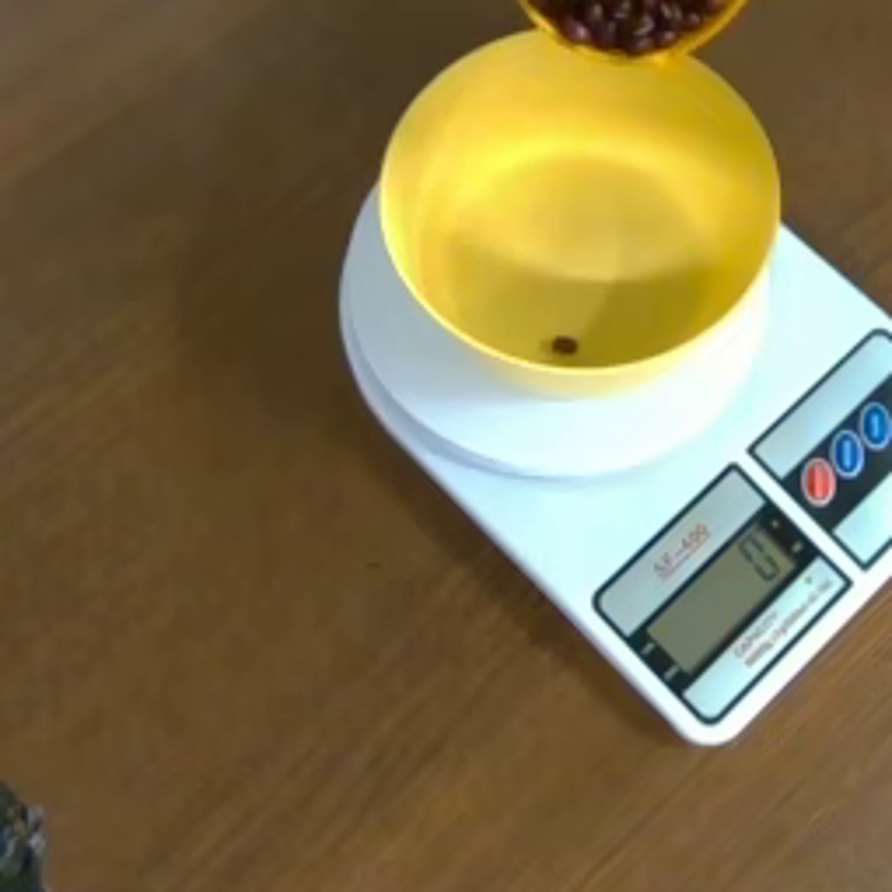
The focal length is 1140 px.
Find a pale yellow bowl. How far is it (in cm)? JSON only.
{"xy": [578, 169], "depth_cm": 38.9}
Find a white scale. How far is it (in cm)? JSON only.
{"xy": [711, 501], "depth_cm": 37.4}
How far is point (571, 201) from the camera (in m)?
0.39
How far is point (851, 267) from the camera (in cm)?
43.0
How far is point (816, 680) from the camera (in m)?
0.38
